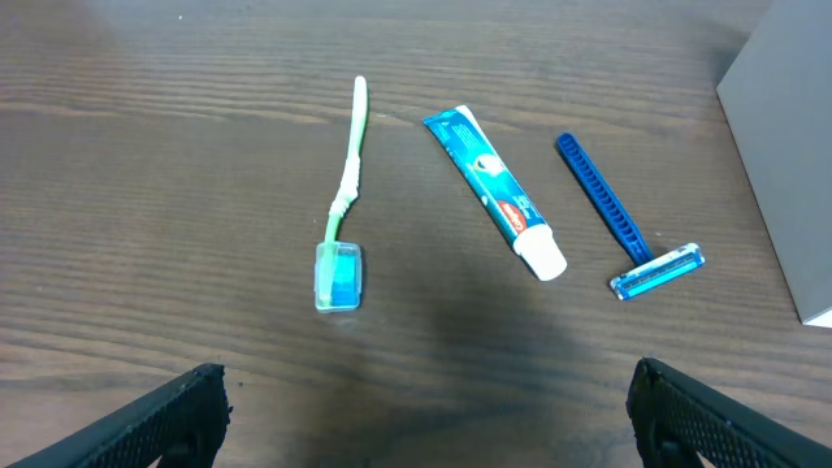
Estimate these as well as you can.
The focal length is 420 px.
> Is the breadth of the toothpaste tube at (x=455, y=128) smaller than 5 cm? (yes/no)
Yes
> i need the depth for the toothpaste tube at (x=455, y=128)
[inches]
Somewhere near 10.6 in.
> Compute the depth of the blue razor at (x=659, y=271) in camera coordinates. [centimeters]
Roughly 21.4 cm from the viewpoint.
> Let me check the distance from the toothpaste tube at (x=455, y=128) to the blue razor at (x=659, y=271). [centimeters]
Best guess: 14.3 cm.
